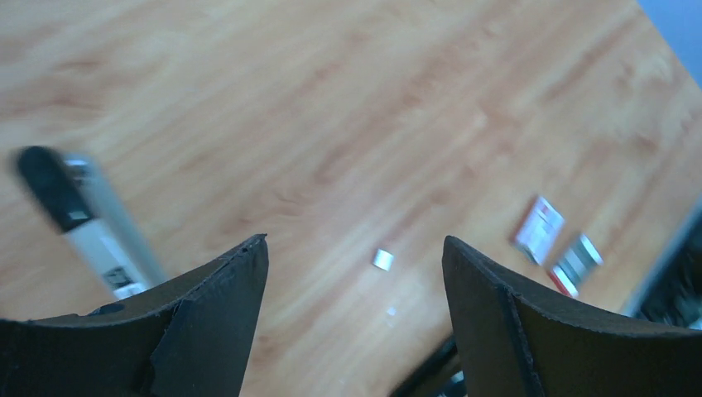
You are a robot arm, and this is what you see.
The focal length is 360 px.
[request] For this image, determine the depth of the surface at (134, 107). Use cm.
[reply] 31.9 cm
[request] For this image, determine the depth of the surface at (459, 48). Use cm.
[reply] 42.5 cm
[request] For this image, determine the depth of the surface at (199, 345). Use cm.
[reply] 8.4 cm
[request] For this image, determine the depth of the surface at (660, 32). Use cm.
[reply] 53.2 cm
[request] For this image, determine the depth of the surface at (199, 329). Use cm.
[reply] 8.4 cm
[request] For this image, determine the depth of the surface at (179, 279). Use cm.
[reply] 9.6 cm
